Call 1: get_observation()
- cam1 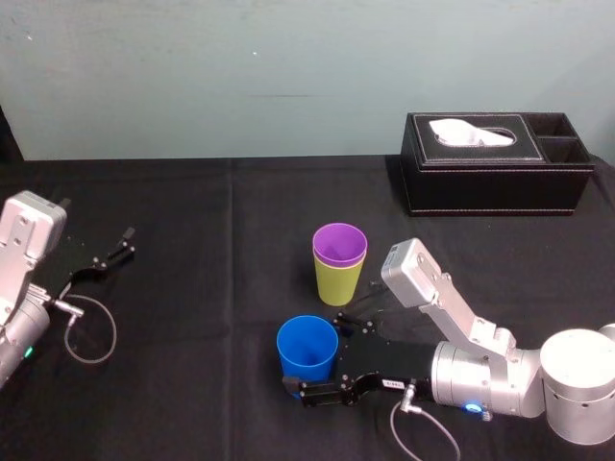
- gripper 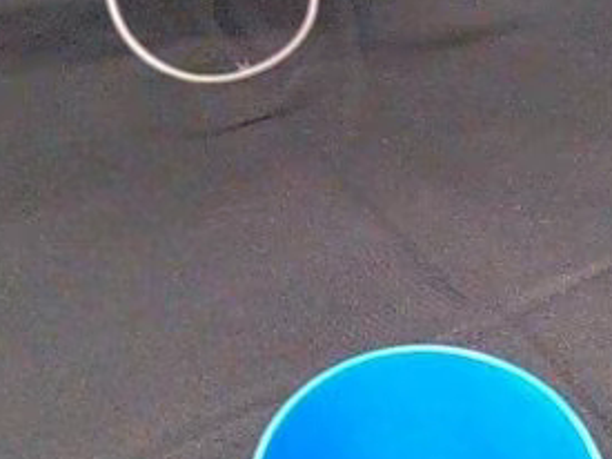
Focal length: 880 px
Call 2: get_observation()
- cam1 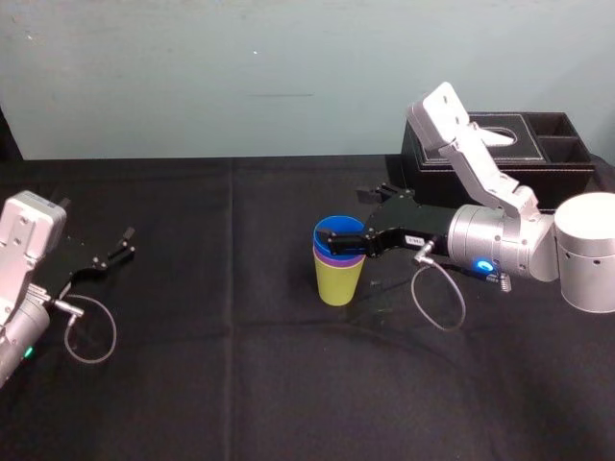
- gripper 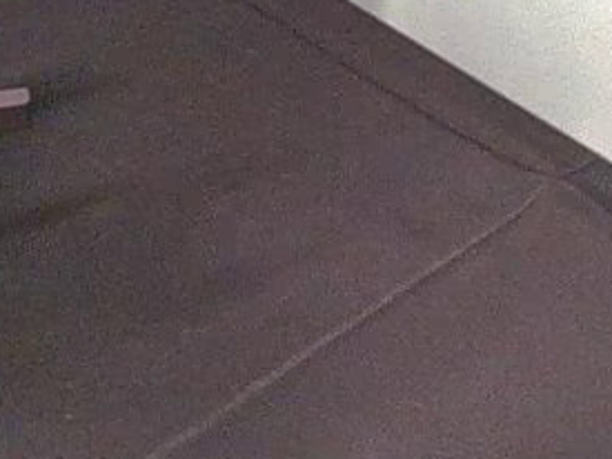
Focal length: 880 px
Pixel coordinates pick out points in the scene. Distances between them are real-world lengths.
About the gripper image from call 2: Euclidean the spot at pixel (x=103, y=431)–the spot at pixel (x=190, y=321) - 0.06 metres
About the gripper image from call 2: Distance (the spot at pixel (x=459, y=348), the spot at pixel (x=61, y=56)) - 0.32 metres
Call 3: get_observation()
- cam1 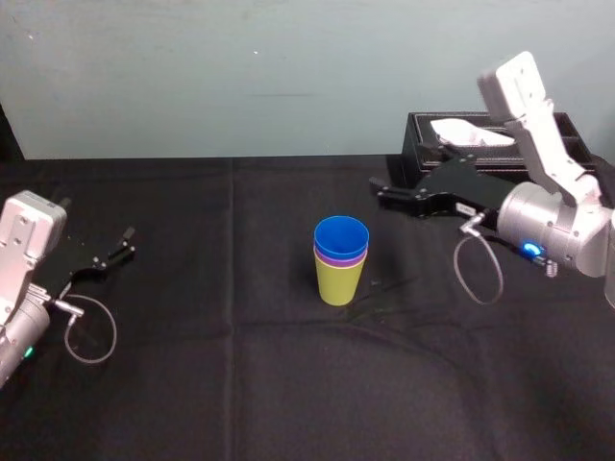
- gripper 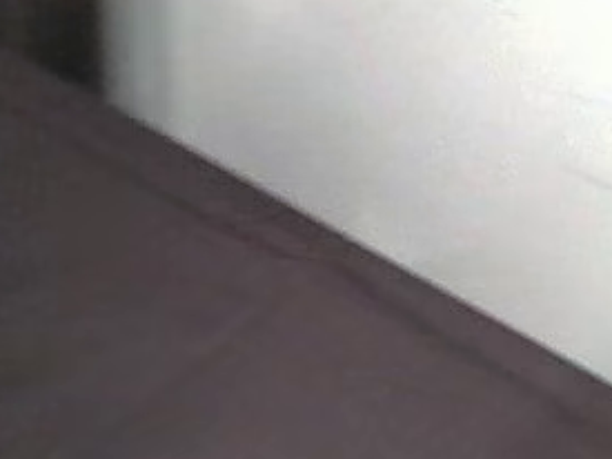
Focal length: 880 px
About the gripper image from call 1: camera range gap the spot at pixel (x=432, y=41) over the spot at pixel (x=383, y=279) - 0.11 metres
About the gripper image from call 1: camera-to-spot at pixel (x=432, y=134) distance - 0.36 metres
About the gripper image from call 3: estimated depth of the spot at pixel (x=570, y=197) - 0.74 metres
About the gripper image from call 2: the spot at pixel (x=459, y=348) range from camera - 0.38 metres
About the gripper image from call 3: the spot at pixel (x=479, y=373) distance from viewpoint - 0.46 metres
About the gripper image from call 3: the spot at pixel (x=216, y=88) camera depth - 0.99 metres
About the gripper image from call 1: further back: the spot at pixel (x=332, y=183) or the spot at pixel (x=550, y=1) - The spot at pixel (x=550, y=1)
